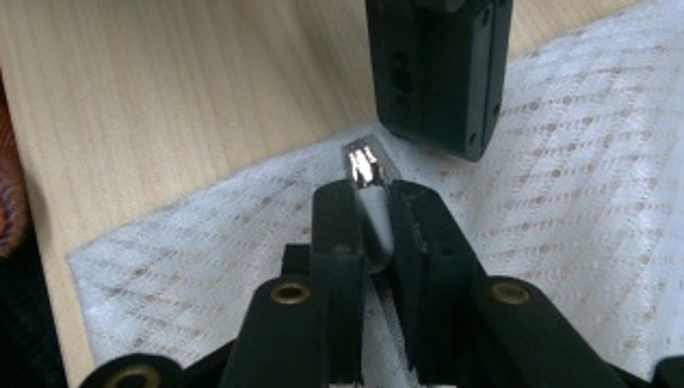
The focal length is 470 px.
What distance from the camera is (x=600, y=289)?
10.9 centimetres

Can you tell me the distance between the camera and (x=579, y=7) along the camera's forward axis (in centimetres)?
13.3

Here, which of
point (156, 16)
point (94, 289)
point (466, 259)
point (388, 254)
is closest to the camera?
point (466, 259)

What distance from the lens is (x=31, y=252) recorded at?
132 millimetres

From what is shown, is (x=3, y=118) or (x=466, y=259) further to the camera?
(x=3, y=118)

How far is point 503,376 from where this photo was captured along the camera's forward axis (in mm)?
53

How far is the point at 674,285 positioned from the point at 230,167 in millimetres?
109

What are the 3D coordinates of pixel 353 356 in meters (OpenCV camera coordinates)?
(0.002, 0.023, 0.068)

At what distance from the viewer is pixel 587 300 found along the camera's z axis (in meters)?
0.108

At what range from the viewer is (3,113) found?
0.421 feet

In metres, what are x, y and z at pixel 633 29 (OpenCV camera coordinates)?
(0.079, -0.045, 0.128)

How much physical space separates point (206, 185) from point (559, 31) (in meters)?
0.105

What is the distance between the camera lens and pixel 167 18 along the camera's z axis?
132 millimetres

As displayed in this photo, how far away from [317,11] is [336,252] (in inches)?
3.59

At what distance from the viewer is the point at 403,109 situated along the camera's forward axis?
0.099 metres

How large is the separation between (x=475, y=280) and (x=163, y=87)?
0.325ft

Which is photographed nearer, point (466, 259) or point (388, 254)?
point (466, 259)

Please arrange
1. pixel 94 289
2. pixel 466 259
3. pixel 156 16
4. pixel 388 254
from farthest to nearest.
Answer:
pixel 156 16, pixel 94 289, pixel 388 254, pixel 466 259

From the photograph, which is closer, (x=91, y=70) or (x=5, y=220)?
(x=5, y=220)

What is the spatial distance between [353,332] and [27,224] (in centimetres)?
9.1

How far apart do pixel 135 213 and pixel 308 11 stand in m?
0.072

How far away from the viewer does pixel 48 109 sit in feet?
0.409

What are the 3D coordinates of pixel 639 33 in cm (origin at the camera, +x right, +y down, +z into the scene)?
(8.0, -4.3, 12.8)
